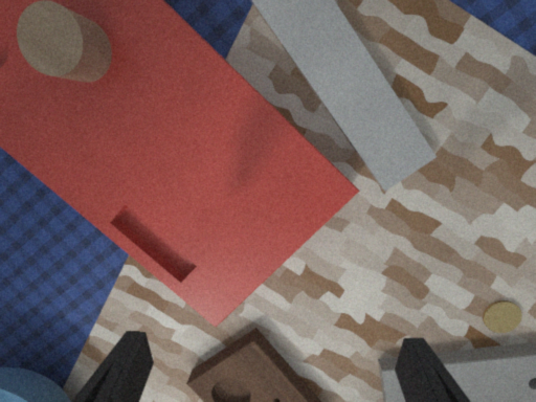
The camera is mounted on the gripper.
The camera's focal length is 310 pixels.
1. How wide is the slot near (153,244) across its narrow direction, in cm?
1.3
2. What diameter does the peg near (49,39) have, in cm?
2.6
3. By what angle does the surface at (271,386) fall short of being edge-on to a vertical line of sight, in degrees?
90
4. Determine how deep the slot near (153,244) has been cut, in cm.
0.7
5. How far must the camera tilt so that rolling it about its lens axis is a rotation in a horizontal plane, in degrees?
15
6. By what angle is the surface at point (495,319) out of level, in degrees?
0
